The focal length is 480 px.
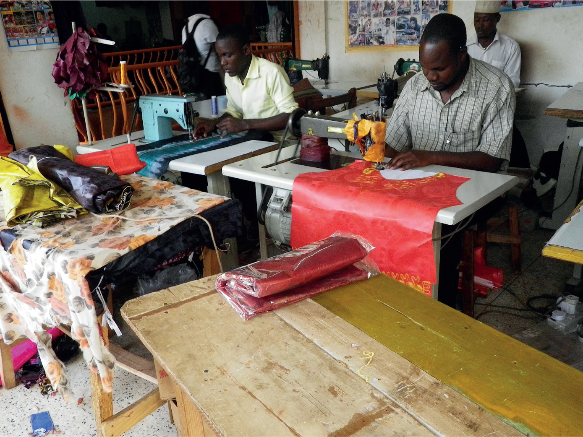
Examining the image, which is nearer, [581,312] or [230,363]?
[230,363]

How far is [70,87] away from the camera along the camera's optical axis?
2515mm

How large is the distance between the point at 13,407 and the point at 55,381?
16.8 inches

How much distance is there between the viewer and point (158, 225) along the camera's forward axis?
1.56 m

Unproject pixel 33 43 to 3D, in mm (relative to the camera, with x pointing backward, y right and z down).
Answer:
(-3163, -1680, -1144)

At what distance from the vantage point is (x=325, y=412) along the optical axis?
78 centimetres

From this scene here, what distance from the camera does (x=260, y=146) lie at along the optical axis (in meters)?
2.48

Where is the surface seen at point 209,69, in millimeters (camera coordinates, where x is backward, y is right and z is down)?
(-3832, -655, -1190)

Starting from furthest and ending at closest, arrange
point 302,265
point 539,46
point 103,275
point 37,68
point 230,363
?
point 539,46, point 37,68, point 103,275, point 302,265, point 230,363

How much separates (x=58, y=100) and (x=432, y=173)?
269cm

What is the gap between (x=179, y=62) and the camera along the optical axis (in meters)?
3.82

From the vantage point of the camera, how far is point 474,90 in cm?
213

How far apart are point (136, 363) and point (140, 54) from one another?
655cm

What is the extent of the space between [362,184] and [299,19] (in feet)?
15.4

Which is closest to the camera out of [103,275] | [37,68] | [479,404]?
[479,404]

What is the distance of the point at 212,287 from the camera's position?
1219 millimetres

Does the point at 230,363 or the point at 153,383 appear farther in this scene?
the point at 153,383

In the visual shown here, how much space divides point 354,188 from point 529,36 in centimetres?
354

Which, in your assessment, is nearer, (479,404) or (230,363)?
(479,404)

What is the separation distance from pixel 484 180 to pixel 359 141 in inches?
19.7

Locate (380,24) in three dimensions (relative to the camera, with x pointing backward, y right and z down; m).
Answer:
(-5.12, 0.96, -2.08)

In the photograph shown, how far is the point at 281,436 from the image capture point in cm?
75

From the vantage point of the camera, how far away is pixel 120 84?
249cm
